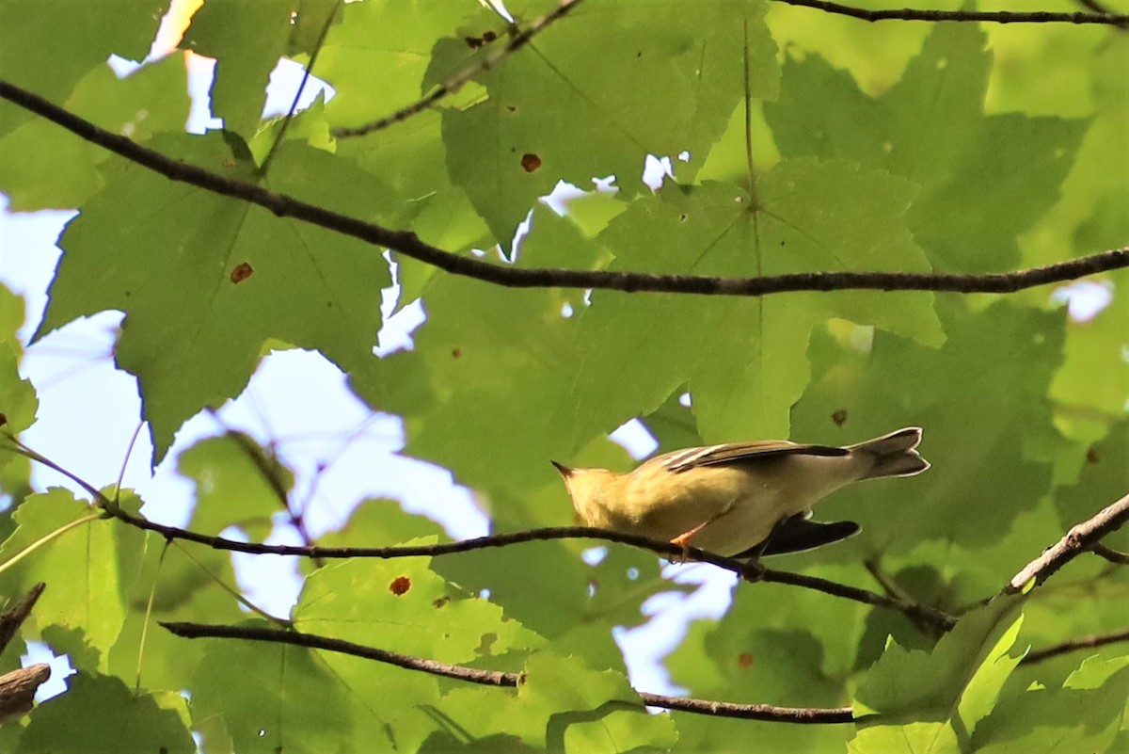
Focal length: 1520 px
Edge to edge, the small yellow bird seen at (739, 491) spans 4.0 centimetres.
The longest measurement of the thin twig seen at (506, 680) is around 19.2 centimetres.
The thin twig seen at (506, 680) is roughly 0.3 centimetres across.
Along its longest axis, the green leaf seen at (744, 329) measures 10.9 centimetres.
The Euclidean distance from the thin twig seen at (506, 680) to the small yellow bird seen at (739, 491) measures 16.0 centimetres.
